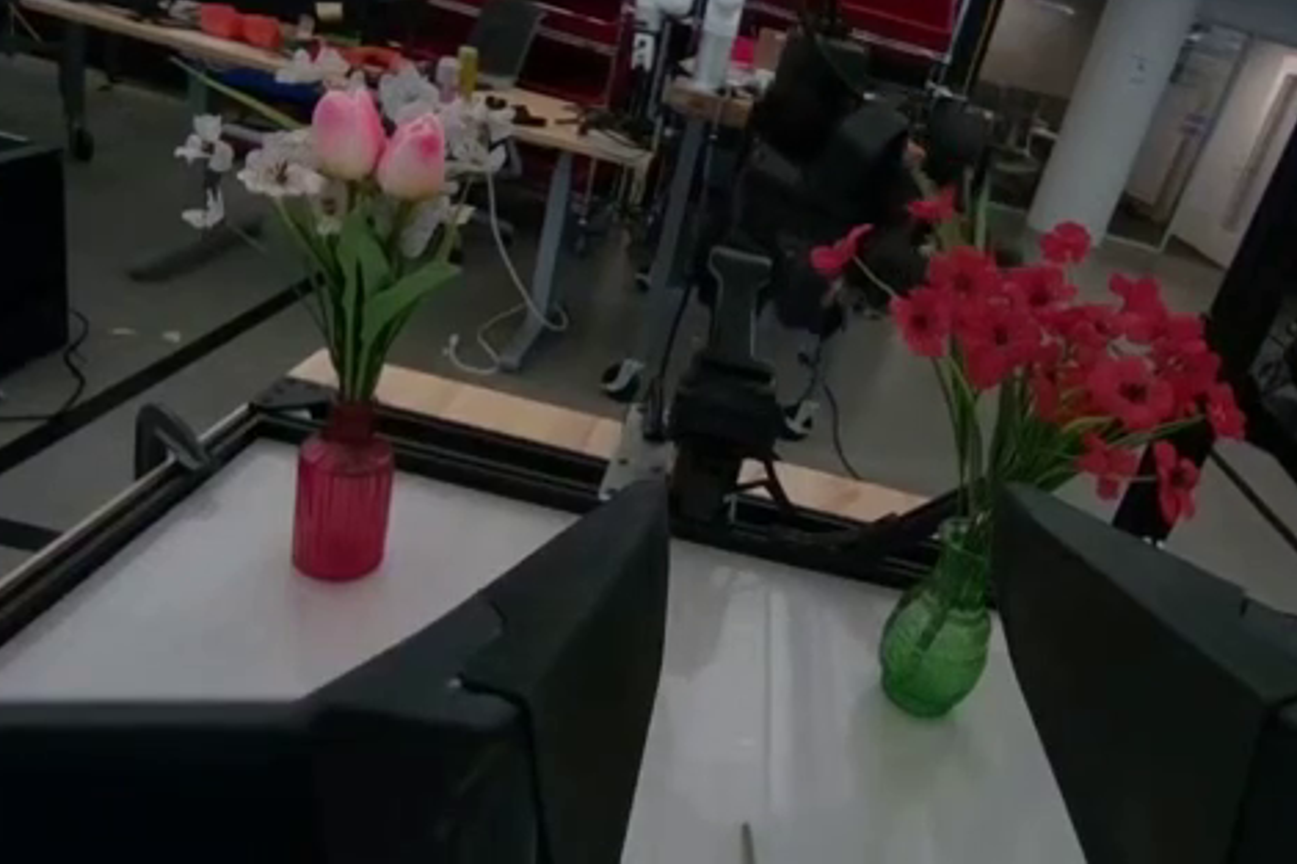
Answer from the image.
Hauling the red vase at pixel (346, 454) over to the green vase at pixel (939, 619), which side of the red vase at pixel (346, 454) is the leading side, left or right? right
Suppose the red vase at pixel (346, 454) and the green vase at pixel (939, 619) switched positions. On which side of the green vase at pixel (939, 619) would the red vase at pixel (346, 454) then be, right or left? right
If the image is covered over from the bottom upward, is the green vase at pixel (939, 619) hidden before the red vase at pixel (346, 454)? yes
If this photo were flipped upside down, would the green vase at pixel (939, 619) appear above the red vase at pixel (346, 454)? yes
